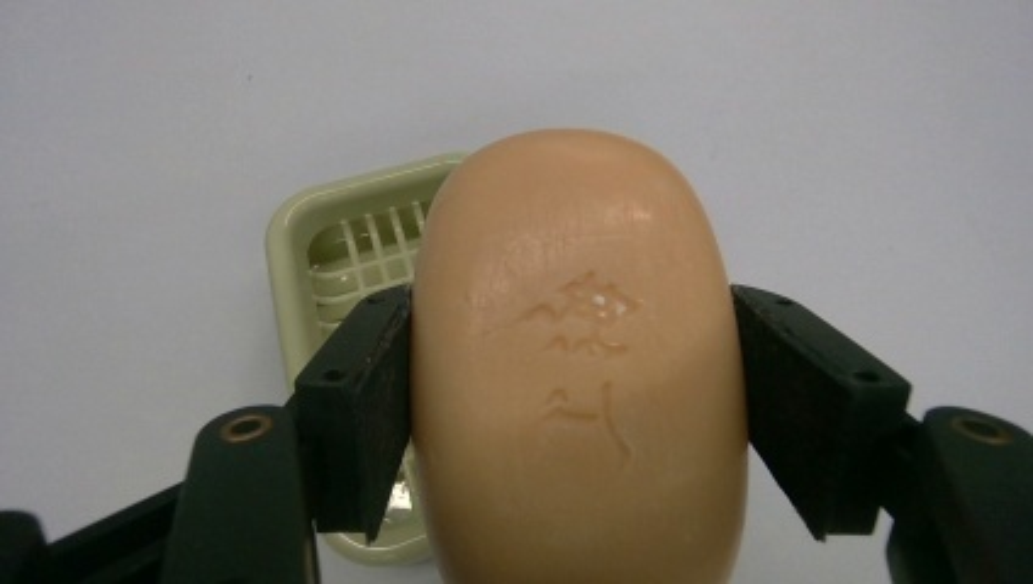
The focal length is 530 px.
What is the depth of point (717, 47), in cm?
25.7
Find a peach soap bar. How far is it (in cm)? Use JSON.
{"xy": [578, 407], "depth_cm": 7.5}
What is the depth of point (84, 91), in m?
0.233
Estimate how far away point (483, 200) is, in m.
0.085
